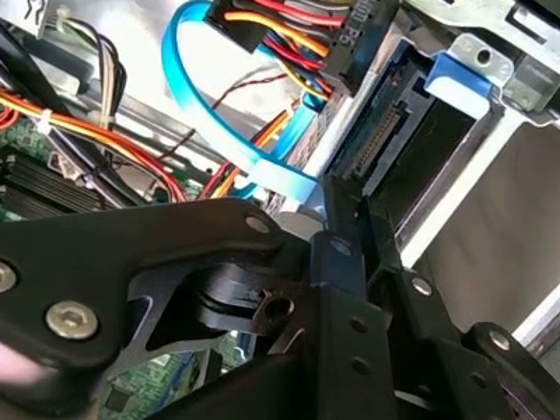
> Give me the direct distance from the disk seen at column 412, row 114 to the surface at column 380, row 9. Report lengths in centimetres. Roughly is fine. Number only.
4
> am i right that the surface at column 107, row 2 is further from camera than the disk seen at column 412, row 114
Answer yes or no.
yes
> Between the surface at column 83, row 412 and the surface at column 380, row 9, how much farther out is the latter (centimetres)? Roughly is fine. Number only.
4
